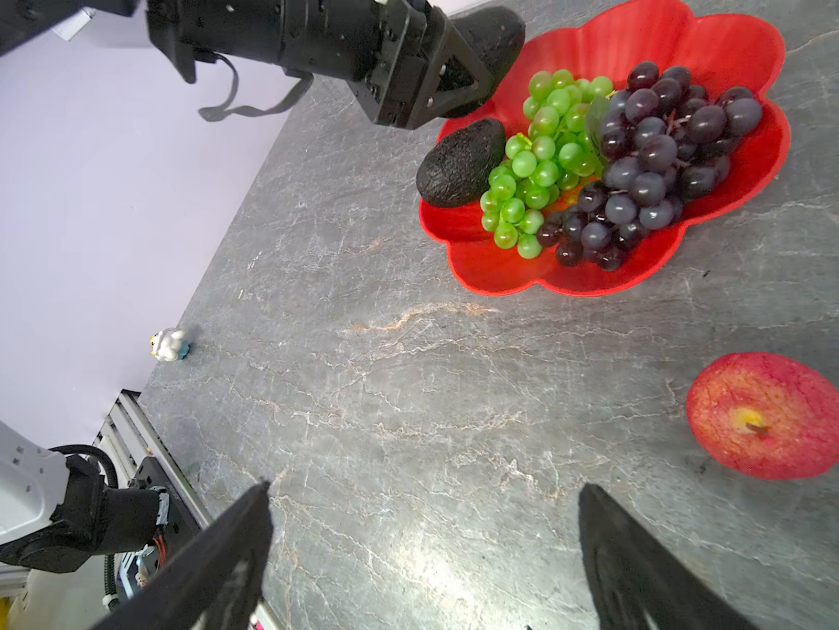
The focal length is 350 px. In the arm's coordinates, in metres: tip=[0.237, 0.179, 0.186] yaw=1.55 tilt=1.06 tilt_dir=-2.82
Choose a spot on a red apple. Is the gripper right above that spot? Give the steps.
Red apple: at (769, 414)
Spot straight below the gripper: (563, 505)
Gap right in the image ≈ 0.105 m
Gap up in the image ≈ 0.032 m
Image right, in the arm's axes = (cos(yaw), sin(yaw)) = (cos(1.55), sin(1.55)) = (0.021, 1.000)
Image up, in the arm's axes = (-sin(yaw), cos(yaw)) = (-1.000, 0.021)
Move = gap right × image right + gap up × image up = 0.105 × (0.021, 1.000) + 0.032 × (-1.000, 0.021) = (-0.030, 0.106) m
Goal = tip + move = (0.237, 0.179) + (-0.030, 0.106) = (0.207, 0.285) m
Length of the move = √((-0.030)² + 0.106²) = 0.110 m
Lined up (within 0.02 m)? 0.110 ≥ 0.02, so no
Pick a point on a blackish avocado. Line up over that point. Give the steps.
Blackish avocado: at (454, 169)
Spot straight below the gripper: (563, 505)
Gap right in the image ≈ -0.027 m
Gap up in the image ≈ 0.231 m
Image right, in the arm's axes = (cos(yaw), sin(yaw)) = (cos(1.55), sin(1.55)) = (0.021, 1.000)
Image up, in the arm's axes = (-sin(yaw), cos(yaw)) = (-1.000, 0.021)
Move = gap right × image right + gap up × image up = -0.027 × (0.021, 1.000) + 0.231 × (-1.000, 0.021) = (-0.232, -0.022) m
Goal = tip + move = (0.237, 0.179) + (-0.232, -0.022) = (0.005, 0.157) m
Length of the move = √((-0.232)² + (-0.022)²) = 0.233 m
Lined up already (within 0.02 m)? 0.233 ≥ 0.02, so no
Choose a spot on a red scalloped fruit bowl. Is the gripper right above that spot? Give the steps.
Red scalloped fruit bowl: at (730, 49)
Spot straight below the gripper: (563, 505)
Gap right in the image ≈ 0.167 m
Gap up in the image ≈ 0.251 m
Image right, in the arm's axes = (cos(yaw), sin(yaw)) = (cos(1.55), sin(1.55)) = (0.021, 1.000)
Image up, in the arm's axes = (-sin(yaw), cos(yaw)) = (-1.000, 0.021)
Move = gap right × image right + gap up × image up = 0.167 × (0.021, 1.000) + 0.251 × (-1.000, 0.021) = (-0.247, 0.172) m
Goal = tip + move = (0.237, 0.179) + (-0.247, 0.172) = (-0.010, 0.351) m
Length of the move = √((-0.247)² + 0.172²) = 0.301 m
Lined up (within 0.02 m)? 0.301 ≥ 0.02, so no
